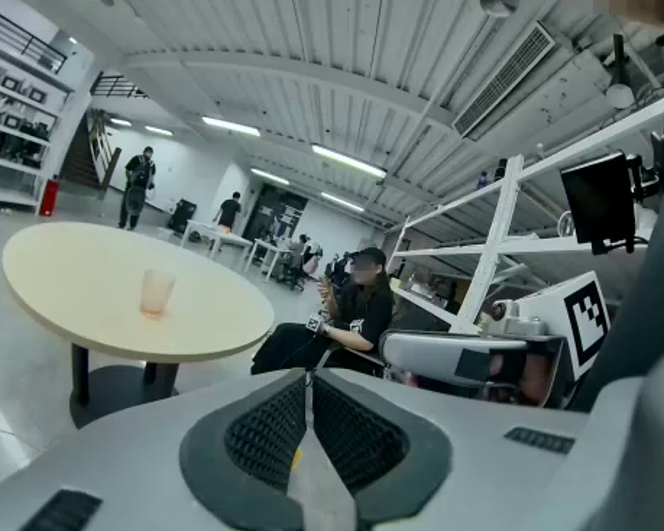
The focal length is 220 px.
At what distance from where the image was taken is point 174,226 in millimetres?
4370

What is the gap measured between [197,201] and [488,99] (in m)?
5.311

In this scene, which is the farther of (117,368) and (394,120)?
(394,120)

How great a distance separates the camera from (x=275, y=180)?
475.0 centimetres

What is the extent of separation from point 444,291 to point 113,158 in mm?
7137

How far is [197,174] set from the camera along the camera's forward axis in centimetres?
433.1

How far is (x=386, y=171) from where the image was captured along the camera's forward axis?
3084 millimetres

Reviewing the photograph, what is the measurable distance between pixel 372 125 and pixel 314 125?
3.331 feet

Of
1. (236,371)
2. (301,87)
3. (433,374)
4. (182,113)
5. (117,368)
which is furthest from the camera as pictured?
(182,113)

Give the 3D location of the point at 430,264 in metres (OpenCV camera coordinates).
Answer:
(1.155, -0.014, 2.494)

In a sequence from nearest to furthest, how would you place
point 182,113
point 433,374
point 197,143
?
point 433,374
point 182,113
point 197,143

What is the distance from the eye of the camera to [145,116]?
362.4 centimetres

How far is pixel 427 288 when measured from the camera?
7.853 feet

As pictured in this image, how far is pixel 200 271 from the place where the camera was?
3.022 feet

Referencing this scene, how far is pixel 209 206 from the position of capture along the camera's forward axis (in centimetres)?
438.2

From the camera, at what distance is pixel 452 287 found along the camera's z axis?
1.566m

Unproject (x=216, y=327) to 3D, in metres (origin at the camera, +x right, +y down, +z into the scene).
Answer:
(-0.319, 0.177, 0.549)

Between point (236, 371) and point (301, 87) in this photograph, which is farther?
point (301, 87)

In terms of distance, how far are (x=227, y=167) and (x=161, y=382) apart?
4884mm

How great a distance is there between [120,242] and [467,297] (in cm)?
172.4

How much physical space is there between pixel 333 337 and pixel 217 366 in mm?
915

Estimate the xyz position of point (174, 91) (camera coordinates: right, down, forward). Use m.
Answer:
(-2.915, -3.330, 2.850)

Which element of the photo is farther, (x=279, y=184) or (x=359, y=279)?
(x=279, y=184)
